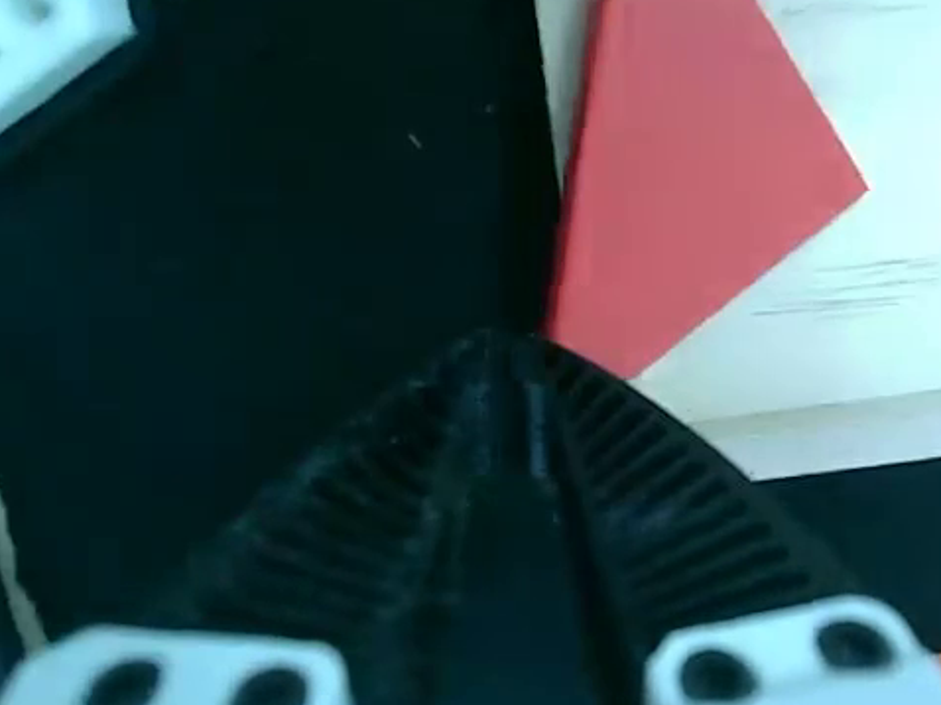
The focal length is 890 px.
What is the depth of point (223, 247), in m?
0.15
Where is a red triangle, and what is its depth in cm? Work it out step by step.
Location: (691, 119)
Opposite edges: (581, 88), (831, 124)
Size in pixels = √((831 − 581)² + (124 − 88)²) = 253 px
Real size ≈ 4.1 cm
Depth = focal length × real size / size in pixels = 890 × 4.1 / 253 = 14.4 cm
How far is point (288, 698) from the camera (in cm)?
7.4
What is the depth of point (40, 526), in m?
0.16
